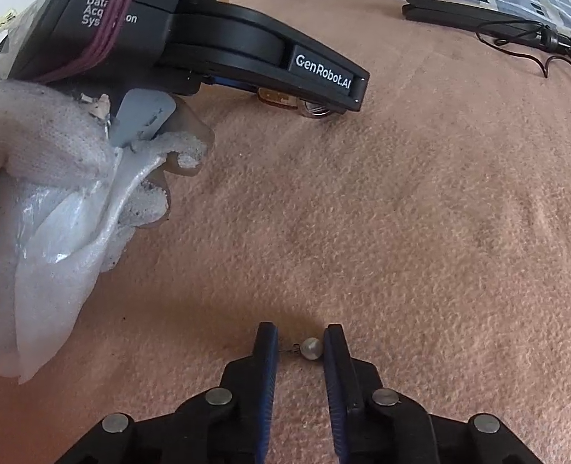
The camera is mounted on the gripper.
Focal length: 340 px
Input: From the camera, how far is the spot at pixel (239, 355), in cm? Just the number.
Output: 12.5
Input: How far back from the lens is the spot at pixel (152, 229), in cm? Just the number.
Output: 16.5
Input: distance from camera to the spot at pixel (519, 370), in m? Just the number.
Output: 0.105
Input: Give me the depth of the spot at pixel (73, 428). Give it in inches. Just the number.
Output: 4.4
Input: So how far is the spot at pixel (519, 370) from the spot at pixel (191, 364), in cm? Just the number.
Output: 13.6
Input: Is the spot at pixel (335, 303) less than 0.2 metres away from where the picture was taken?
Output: Yes.
